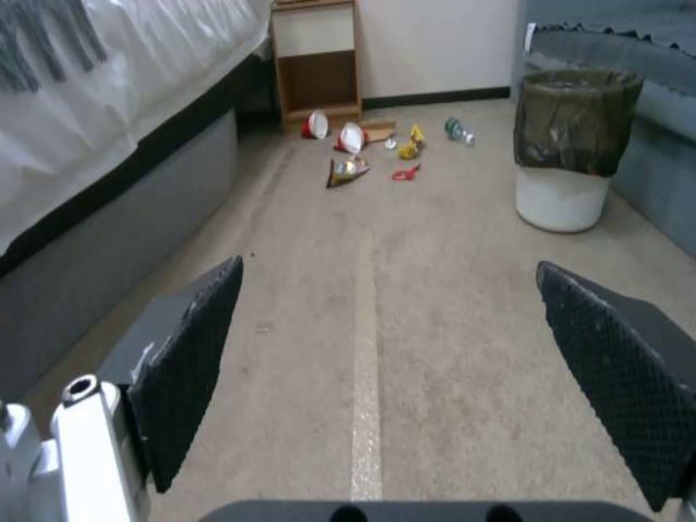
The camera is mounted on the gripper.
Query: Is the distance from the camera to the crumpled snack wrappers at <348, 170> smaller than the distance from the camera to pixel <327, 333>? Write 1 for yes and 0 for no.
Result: 0
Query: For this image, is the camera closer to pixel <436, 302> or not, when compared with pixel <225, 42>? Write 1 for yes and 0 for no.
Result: 1
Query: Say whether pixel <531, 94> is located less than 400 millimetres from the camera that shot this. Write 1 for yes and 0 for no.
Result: 0
